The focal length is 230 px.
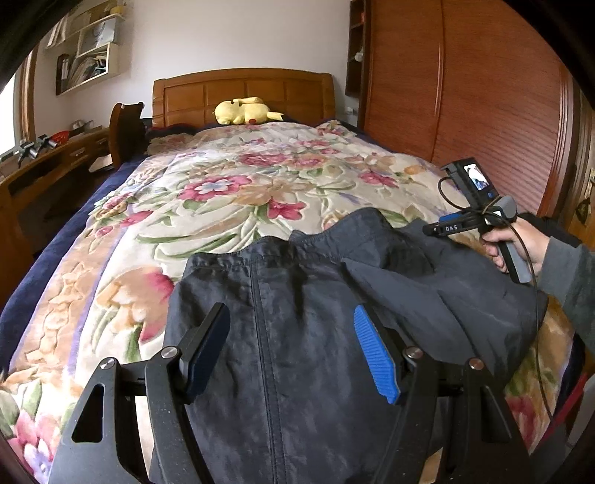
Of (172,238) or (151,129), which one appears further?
(151,129)

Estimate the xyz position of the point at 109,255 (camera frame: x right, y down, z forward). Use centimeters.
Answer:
(-34.7, 0.8, 33.6)

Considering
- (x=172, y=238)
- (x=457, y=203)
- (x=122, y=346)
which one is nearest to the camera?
(x=122, y=346)

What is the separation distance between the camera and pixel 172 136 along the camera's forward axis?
114.2 centimetres

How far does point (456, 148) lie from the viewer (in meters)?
0.796

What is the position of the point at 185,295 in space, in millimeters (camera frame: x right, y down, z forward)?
(-112, 46, 220)

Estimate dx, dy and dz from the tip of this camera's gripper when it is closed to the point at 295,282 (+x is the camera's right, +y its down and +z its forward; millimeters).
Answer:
(5, 0, 122)

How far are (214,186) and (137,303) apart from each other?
1.364ft

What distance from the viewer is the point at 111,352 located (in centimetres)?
19.1

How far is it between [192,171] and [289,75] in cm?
129.2

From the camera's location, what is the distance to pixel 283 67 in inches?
53.02

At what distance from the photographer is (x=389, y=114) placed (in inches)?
45.68

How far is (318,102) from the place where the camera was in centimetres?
152.3

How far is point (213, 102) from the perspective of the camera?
4.288ft

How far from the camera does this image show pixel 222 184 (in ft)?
1.993

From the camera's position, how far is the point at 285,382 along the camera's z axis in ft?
0.518

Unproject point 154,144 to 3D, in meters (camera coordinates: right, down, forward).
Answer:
(-0.798, -0.622, 1.055)

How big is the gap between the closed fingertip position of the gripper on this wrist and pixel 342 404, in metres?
0.087

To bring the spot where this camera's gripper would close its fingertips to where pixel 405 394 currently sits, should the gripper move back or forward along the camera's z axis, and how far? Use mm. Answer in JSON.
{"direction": "back", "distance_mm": 75}

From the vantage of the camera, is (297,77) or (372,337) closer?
(372,337)

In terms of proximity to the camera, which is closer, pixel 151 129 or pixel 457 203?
pixel 457 203

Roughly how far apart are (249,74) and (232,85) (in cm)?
15.4

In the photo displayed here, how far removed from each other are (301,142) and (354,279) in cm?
103.5

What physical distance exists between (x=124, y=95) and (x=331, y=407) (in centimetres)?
204.8

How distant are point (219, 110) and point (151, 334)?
1476 mm

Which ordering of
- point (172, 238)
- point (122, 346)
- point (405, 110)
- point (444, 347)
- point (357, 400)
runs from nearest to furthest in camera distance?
point (357, 400) < point (444, 347) < point (122, 346) < point (172, 238) < point (405, 110)

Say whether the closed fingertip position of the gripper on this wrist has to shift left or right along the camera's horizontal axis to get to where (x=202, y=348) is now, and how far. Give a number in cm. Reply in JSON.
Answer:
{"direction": "left", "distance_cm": 3.3}
